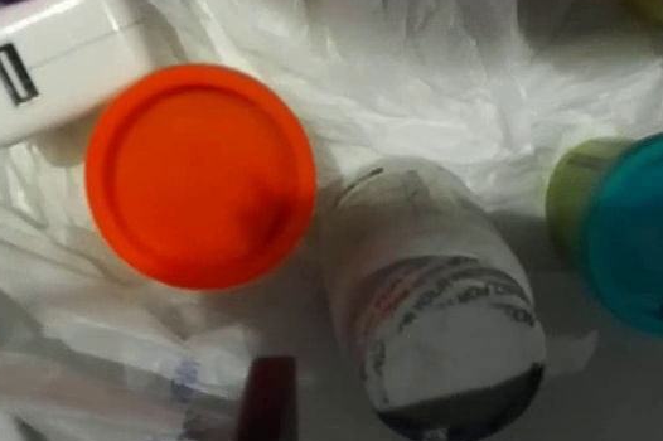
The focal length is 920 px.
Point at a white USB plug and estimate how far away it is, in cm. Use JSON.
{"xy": [49, 61], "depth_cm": 20.4}
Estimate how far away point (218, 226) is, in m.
0.213
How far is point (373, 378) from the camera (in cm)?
19.2
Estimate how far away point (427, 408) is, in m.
0.193
